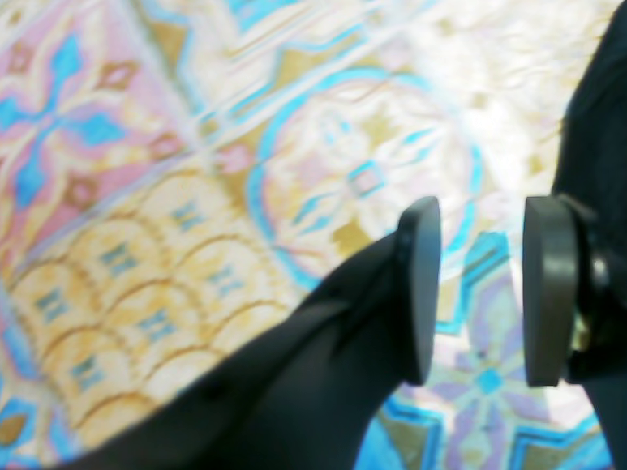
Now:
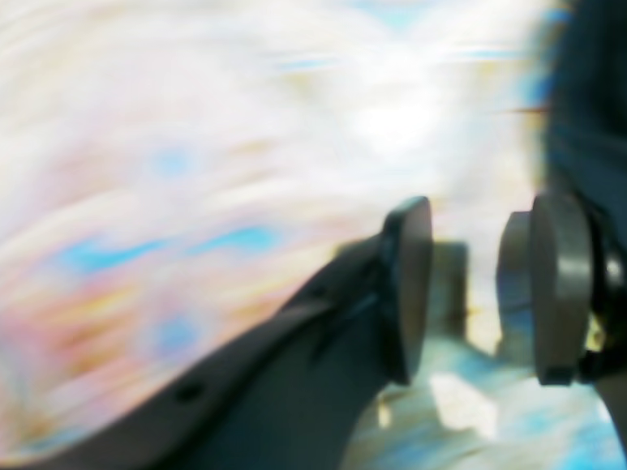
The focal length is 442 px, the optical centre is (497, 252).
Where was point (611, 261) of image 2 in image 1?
on the gripper
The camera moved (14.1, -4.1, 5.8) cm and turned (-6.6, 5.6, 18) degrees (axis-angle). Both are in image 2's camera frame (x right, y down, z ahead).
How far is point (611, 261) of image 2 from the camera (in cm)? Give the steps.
Match in image 1: it moves with the camera, so can't triangulate
Estimated depth ≈ 8.7 cm
